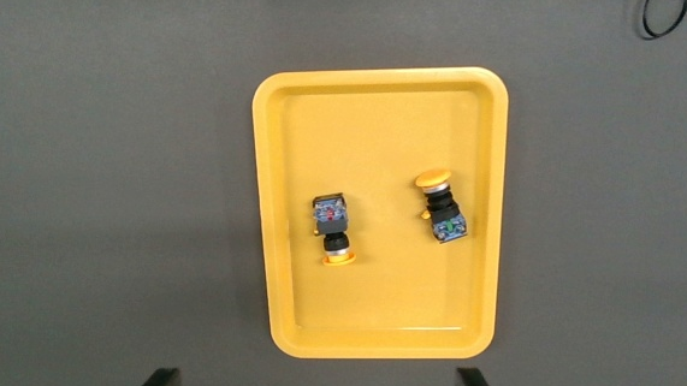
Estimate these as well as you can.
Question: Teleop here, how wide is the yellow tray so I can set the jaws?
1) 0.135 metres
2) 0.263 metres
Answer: 2

